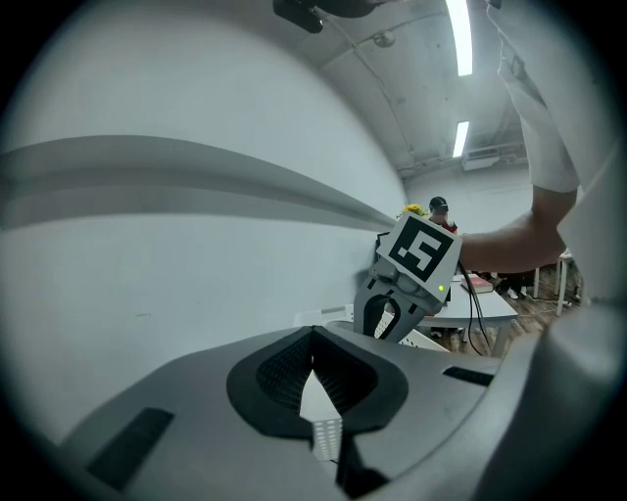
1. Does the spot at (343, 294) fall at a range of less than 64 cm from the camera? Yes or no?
no
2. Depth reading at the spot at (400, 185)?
226.8 cm
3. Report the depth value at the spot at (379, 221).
146.9 cm
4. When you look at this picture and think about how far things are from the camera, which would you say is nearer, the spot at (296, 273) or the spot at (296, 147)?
the spot at (296, 147)
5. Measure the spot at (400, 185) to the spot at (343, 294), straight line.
240.3 cm
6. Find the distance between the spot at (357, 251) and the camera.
107.0 cm
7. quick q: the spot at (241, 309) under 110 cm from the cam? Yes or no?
yes
